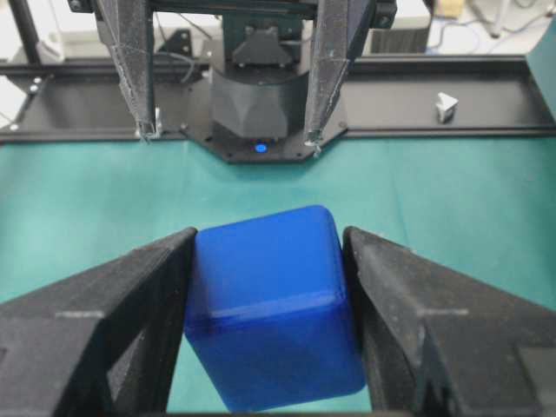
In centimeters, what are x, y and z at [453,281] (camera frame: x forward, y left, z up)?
(10.3, -3.3, -1.2)

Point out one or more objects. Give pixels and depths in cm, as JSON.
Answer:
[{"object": "black rail", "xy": [395, 100], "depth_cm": 66.8}]

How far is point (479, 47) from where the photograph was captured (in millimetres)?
1214

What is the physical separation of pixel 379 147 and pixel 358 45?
1.308 ft

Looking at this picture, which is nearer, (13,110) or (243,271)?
(243,271)

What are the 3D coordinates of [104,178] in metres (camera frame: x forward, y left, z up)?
(0.604, 0.180, 0.041)

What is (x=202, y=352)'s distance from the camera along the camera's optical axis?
0.127 meters

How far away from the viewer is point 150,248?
0.129m

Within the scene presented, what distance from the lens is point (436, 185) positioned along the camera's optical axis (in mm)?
592

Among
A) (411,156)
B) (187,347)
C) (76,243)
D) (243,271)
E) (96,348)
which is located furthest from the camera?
(411,156)

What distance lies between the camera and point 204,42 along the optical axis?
70.4 centimetres

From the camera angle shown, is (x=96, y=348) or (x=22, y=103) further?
(x=22, y=103)

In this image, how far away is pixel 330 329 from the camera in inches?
4.86

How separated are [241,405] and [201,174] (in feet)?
1.570

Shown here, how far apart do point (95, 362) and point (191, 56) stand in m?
0.665

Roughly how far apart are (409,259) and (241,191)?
476 millimetres

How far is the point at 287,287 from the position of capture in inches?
4.90

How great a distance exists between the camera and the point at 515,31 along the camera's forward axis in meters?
1.255
